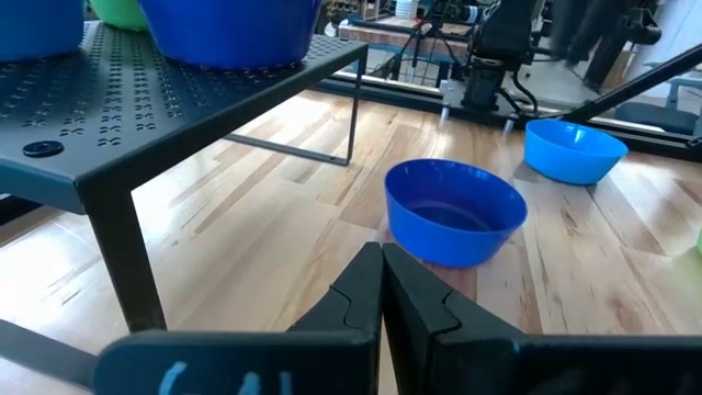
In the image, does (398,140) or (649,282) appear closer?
(649,282)

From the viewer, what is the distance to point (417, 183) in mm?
350

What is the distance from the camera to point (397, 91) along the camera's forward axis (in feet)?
2.205

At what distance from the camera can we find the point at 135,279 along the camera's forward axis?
133 millimetres

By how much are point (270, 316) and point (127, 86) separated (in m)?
0.158

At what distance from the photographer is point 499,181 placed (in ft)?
1.060

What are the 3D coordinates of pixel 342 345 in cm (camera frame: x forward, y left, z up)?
(3.4, 0.1, -1.4)

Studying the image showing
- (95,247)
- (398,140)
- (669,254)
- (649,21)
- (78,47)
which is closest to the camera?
(78,47)

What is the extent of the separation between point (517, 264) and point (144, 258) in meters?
0.279

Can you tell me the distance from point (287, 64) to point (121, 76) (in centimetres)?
9.7

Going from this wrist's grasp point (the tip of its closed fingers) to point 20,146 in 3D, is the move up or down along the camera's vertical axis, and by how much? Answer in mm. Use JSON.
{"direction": "up", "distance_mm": 36}

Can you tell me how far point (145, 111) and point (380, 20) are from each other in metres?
1.779

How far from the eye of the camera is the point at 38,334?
208 millimetres

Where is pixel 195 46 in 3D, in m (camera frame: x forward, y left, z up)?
(0.205, 0.092, 0.090)

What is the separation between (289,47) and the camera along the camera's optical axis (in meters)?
0.226

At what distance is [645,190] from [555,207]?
16.7 cm

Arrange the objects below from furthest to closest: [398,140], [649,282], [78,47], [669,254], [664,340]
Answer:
[398,140] → [669,254] → [649,282] → [78,47] → [664,340]

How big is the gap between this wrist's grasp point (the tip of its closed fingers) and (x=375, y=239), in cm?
20.6

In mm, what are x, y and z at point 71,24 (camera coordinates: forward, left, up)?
(208, 167, 104)

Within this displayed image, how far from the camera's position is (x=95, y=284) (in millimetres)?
243

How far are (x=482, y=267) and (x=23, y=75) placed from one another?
1.049 ft

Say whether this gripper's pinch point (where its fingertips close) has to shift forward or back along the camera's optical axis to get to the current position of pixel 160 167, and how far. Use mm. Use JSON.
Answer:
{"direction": "forward", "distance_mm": 22}

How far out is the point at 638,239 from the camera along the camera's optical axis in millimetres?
355

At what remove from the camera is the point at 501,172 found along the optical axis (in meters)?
0.458

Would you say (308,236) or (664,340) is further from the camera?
(308,236)

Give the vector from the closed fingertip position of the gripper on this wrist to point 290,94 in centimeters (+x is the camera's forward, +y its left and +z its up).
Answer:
(11.0, 4.9, 8.5)

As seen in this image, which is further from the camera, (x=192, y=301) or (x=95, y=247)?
(x=95, y=247)
